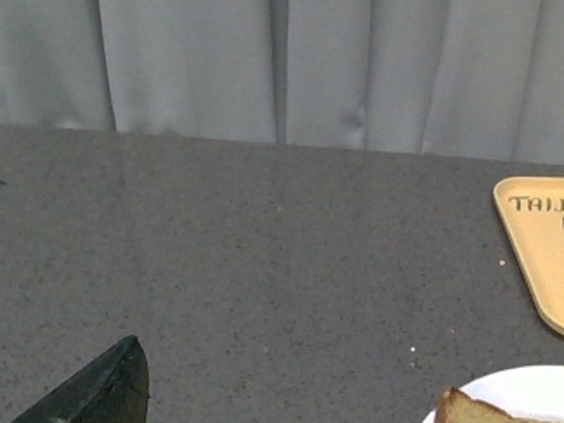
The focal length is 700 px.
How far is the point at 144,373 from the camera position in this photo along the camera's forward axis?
0.100 m

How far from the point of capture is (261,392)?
444 mm

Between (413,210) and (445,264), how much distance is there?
8.9 centimetres

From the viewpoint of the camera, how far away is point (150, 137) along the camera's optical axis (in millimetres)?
776

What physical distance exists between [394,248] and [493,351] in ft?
0.464

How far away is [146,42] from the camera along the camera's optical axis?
0.720 metres

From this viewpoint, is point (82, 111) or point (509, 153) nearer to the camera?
point (509, 153)

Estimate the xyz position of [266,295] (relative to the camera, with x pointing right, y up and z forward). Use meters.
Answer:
(-0.011, -0.065, 0.533)

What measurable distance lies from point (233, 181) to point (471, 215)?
0.765ft

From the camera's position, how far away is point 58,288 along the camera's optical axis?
546 millimetres

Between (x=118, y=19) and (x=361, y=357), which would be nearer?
(x=361, y=357)

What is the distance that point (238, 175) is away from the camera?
0.700m

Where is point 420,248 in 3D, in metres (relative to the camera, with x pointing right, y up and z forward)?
(0.119, -0.032, 0.586)

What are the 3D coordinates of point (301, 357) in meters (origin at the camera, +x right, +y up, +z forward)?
(0.014, -0.100, 0.470)

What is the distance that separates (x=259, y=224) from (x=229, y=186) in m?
0.077

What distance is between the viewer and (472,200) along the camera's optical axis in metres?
0.657

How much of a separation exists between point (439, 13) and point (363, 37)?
0.251 feet

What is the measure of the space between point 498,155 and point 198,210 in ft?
1.050

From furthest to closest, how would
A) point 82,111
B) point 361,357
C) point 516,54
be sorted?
point 82,111
point 516,54
point 361,357

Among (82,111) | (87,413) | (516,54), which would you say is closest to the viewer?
(87,413)

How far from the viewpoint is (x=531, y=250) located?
1.895 feet

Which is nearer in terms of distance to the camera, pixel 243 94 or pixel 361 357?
pixel 361 357

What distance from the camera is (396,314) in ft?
1.672
